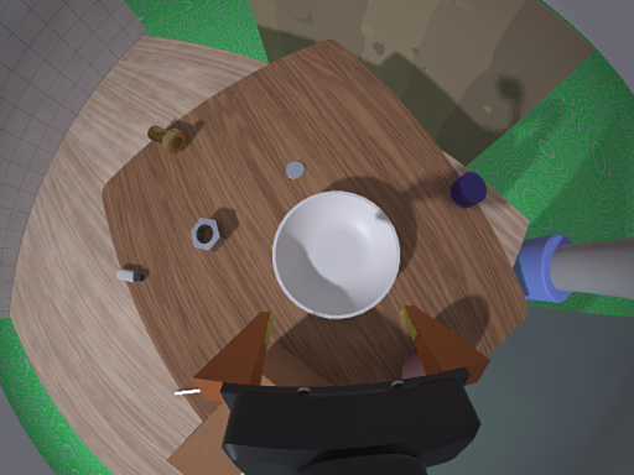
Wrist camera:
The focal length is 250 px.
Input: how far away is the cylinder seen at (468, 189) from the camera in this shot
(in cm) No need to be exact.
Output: I'd say 23 cm.
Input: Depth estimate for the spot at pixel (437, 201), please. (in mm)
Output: The spot at pixel (437, 201) sits about 251 mm away.
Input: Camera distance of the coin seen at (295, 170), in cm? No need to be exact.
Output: Around 26 cm.
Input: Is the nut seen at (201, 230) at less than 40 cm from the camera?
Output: yes
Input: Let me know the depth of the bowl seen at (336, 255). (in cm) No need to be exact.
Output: 25 cm or so.
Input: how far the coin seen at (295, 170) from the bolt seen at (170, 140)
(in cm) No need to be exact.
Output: Roughly 16 cm.
